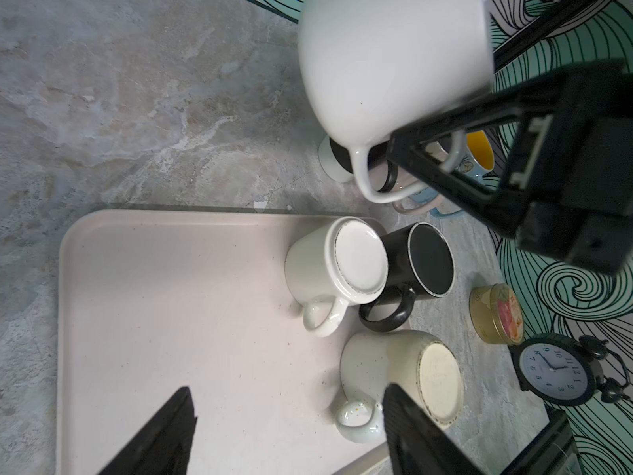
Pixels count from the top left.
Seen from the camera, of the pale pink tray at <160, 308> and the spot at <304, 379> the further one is the spot at <304, 379>.
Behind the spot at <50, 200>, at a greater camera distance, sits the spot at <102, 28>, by 0.063 m.
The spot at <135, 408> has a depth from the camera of 0.190 m.
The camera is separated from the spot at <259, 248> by 0.291 m.
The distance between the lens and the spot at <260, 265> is 0.287 m.
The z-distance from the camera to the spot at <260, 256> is 0.289 m.
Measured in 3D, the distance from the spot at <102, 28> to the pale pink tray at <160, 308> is 0.277 m.
